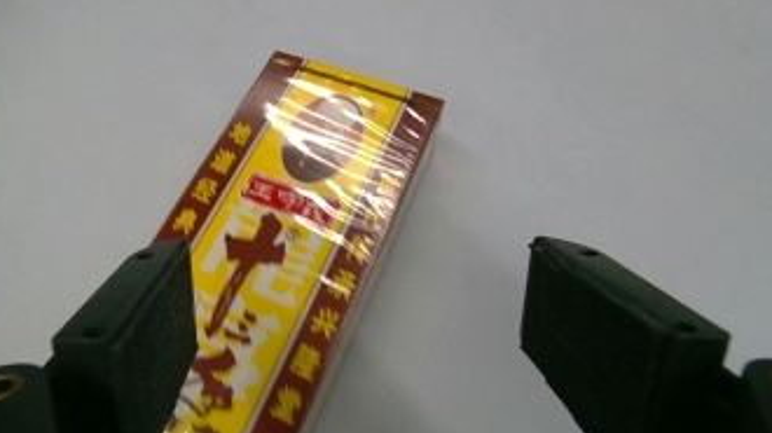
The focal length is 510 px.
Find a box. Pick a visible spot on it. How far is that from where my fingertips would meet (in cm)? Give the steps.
Where the fingertips would meet: pixel (355, 263), depth ≈ 11.2 cm
Box: pixel (302, 253), depth ≈ 13.7 cm
Forward = object depth - fingertip depth = 13.7 - 11.2 = 2.5 cm
Right of the fingertips ≈ -1.2 cm
Down from the fingertips ≈ -0.1 cm
Total distance = √(forward² + right² + down²) = √(2.5² + (-1.2)² + (-0.1)²) = 2.8 cm
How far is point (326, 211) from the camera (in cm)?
14.3
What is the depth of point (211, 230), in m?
0.142
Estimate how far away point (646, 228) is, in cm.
16.2
